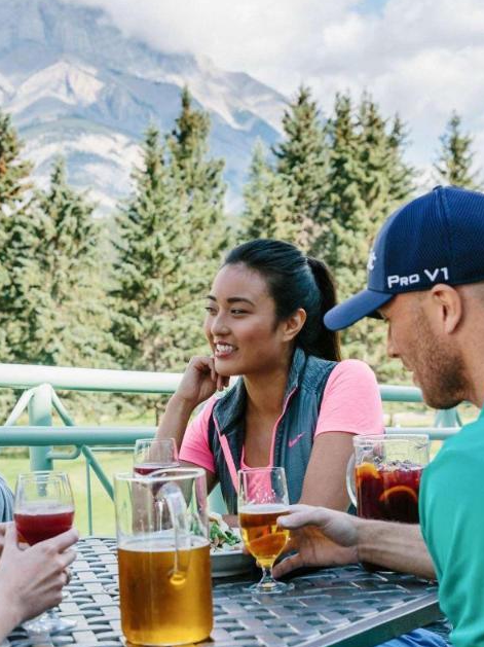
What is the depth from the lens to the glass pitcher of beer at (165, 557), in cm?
144.2
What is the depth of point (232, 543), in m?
1.946
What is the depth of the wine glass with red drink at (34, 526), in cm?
169.5
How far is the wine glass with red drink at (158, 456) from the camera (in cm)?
225.0
